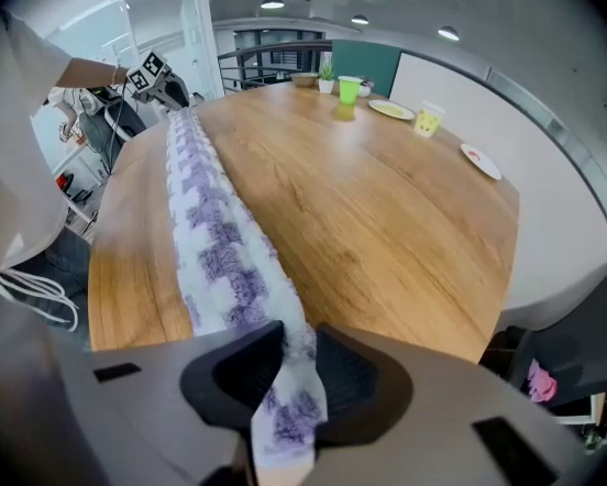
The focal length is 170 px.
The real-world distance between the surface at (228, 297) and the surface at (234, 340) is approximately six centimetres.
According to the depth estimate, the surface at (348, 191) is twenty-four centimetres from the camera.
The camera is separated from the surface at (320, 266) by eighteen centimetres.
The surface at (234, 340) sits eight centimetres from the camera.
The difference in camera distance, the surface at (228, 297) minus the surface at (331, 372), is four centimetres.
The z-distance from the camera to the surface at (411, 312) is sixteen centimetres.
